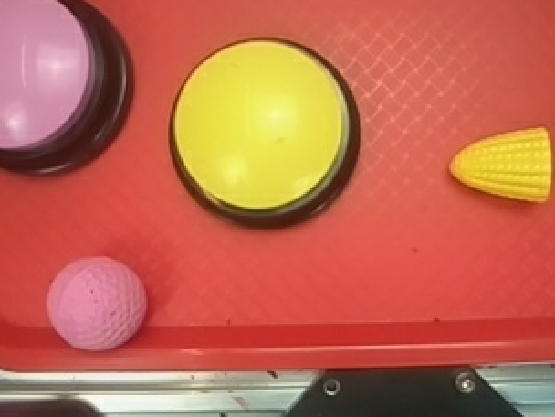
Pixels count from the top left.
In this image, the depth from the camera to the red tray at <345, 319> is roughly 28.4 centimeters.
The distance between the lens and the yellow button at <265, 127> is 25.6 centimeters.
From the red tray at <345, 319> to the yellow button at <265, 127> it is 9.8 centimeters.
